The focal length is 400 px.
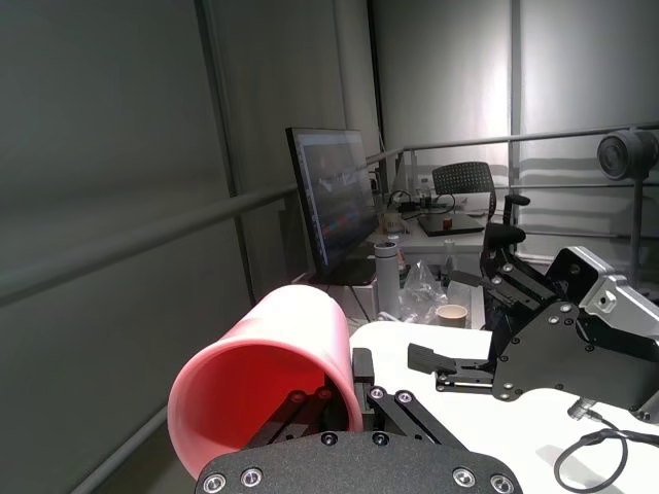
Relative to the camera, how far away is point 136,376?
0.951 metres

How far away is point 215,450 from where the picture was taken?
0.510 ft

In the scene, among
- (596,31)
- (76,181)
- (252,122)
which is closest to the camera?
(76,181)

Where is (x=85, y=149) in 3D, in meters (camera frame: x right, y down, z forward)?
(-0.511, -0.206, 0.852)

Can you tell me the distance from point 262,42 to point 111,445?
1.418 metres

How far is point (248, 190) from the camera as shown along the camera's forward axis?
146.0 centimetres

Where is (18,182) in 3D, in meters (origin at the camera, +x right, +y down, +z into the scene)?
(-0.557, -0.115, 0.722)

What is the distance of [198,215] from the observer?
859mm

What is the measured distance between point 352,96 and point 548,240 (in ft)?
5.633

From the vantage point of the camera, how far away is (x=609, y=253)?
8.916ft

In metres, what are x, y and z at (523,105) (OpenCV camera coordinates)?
(1.329, -0.949, 2.694)

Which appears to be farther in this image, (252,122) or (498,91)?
(498,91)

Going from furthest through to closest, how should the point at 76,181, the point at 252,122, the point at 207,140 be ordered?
the point at 252,122 → the point at 207,140 → the point at 76,181

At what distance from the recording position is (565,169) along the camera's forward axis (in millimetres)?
2712

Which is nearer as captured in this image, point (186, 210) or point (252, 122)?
point (186, 210)

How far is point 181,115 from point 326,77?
1285 mm

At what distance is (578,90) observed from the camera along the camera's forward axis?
252.4cm

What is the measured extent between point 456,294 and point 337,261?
323mm

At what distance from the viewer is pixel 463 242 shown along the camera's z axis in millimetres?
1449

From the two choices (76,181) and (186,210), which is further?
(186,210)

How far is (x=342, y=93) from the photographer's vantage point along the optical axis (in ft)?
8.064

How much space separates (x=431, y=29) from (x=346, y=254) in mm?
2387

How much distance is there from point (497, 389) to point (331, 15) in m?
2.474
